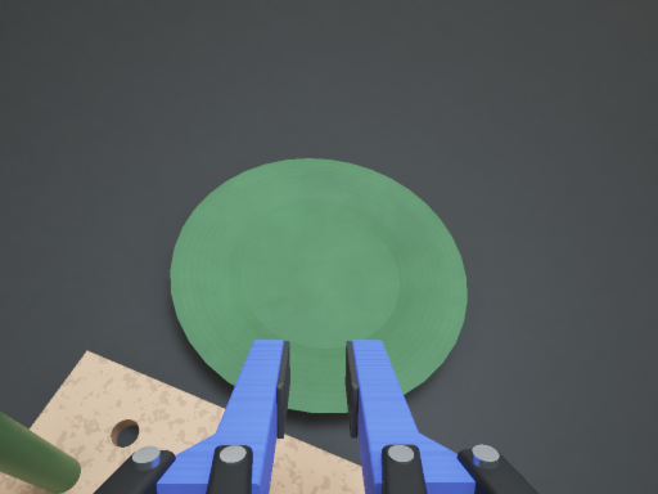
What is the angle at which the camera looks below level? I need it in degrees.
54 deg.
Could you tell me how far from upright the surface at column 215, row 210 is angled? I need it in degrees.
78 deg.
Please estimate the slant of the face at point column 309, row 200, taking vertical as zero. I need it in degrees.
62 deg.
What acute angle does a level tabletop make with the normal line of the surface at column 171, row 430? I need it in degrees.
90 deg.
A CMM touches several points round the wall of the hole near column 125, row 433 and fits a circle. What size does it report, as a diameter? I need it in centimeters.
1.1 cm.
